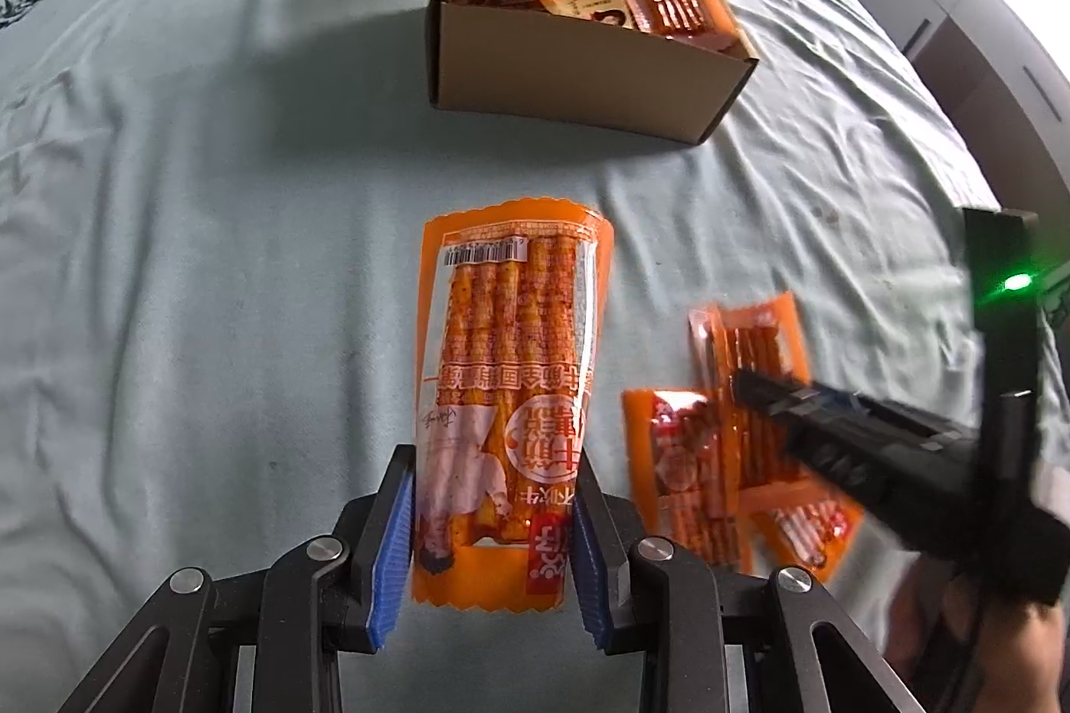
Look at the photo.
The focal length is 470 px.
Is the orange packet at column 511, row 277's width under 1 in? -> no
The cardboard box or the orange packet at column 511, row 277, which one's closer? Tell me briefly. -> The orange packet, I think.
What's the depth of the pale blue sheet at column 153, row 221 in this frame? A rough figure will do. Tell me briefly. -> About 8 in.
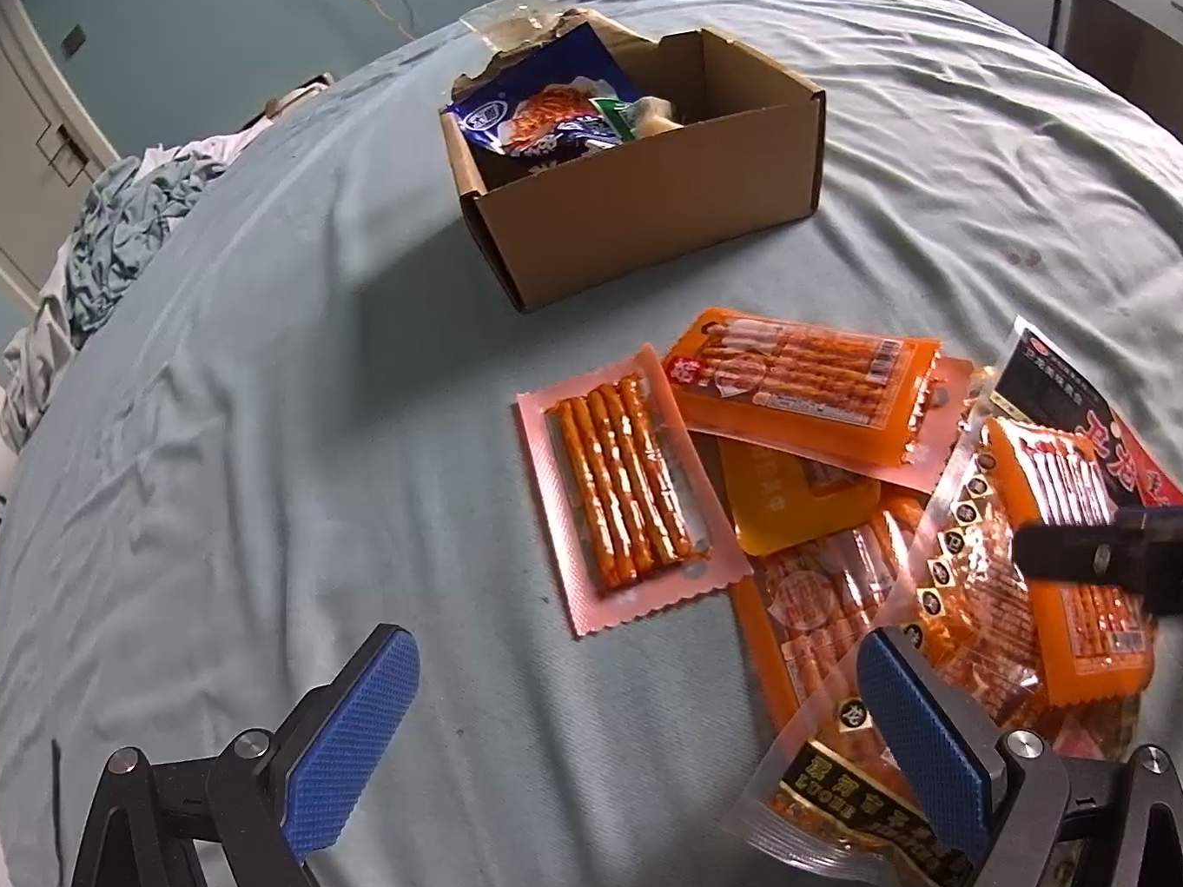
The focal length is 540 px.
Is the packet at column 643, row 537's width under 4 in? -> yes
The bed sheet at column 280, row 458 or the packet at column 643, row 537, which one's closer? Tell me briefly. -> The packet, I think.
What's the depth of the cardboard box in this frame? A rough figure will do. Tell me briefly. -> About 9 in.
